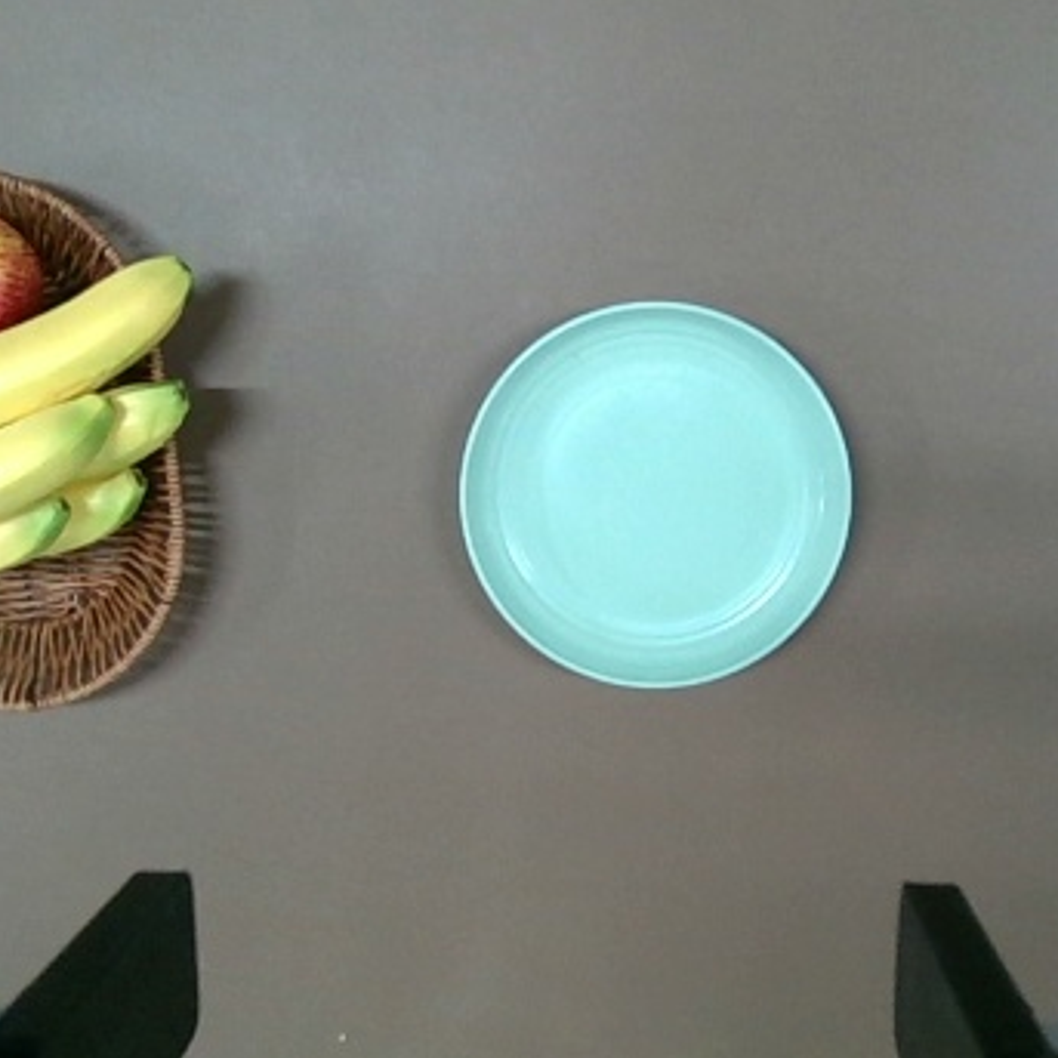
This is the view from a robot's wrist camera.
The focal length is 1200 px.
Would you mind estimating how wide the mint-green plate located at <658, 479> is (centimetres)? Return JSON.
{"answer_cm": 19.9}
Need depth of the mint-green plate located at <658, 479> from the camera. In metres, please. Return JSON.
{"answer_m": 0.627}
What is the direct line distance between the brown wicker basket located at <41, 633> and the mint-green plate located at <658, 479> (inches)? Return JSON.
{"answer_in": 13.6}
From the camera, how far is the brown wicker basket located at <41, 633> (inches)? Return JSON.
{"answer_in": 25.4}
